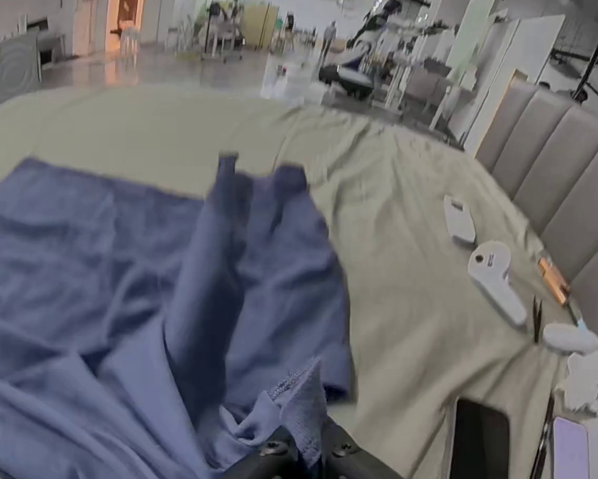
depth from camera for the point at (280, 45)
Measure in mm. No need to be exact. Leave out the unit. 5750
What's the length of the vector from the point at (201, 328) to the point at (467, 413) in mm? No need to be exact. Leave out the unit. 254
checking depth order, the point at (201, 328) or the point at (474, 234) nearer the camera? point at (201, 328)
